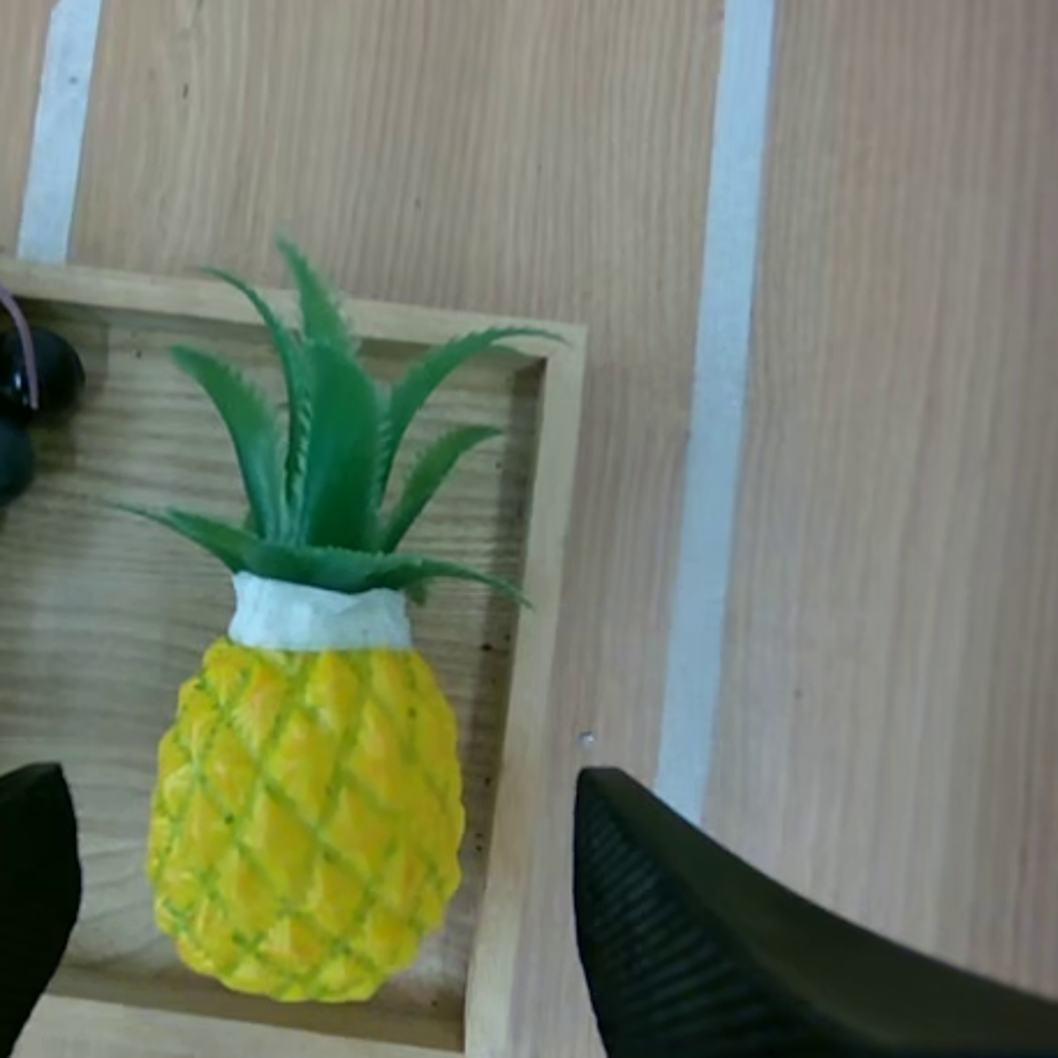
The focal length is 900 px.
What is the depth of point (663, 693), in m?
0.207
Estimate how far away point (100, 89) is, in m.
0.217
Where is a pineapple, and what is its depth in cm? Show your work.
Pixel: (304, 860)
Edge pixels: (314, 270), (351, 1001)
Apparent size = √((351 - 314)² + (1001 - 270)²) = 732 px
True size ≈ 12.2 cm
Depth = focal length × true size / apparent size = 900 × 12.2 / 732 = 15.0 cm
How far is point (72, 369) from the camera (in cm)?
18.8
